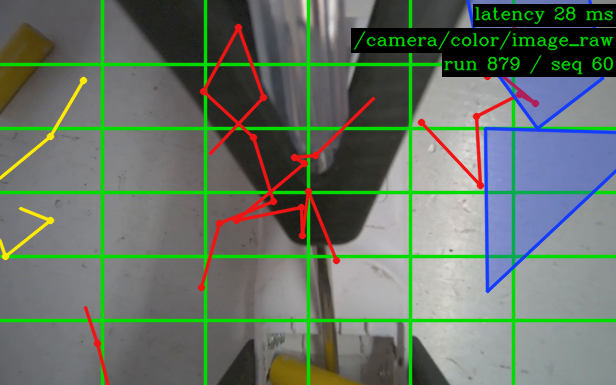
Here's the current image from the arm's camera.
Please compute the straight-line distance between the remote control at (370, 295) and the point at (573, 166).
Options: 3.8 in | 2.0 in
3.8 in
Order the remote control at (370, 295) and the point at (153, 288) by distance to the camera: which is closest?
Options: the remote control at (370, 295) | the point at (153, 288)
the remote control at (370, 295)
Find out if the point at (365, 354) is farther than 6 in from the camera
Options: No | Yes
No
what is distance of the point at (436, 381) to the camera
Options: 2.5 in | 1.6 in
2.5 in
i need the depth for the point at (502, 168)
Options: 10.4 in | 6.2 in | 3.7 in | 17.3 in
3.7 in
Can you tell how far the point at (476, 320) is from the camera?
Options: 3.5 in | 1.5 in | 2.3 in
3.5 in
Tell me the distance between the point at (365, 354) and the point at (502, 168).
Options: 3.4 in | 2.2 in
3.4 in
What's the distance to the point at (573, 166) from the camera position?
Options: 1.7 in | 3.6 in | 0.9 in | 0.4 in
3.6 in
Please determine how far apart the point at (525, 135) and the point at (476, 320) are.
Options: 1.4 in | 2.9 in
2.9 in
